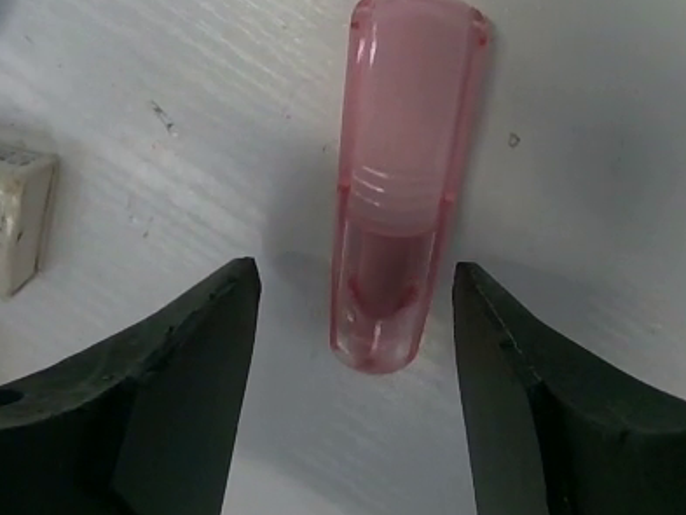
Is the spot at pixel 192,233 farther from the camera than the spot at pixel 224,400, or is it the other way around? Looks like the spot at pixel 192,233.
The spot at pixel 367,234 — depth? It's roughly 14.9 cm from the lens.
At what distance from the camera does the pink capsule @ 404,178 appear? Estimated at 14.5 cm.
